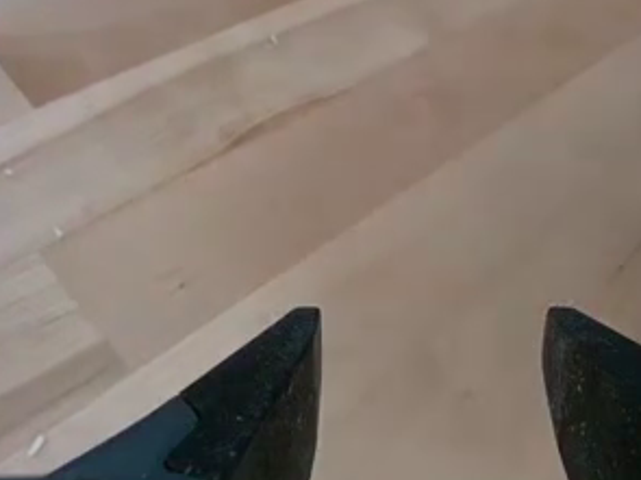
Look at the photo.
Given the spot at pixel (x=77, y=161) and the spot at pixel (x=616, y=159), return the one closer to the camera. The spot at pixel (x=77, y=161), by the look of it.
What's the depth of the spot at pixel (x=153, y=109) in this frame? The spot at pixel (x=153, y=109) sits about 25.0cm away.
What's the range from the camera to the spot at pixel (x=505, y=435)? I'd say 22.6cm.
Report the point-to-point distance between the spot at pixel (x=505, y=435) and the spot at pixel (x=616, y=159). It's about 14.0cm.
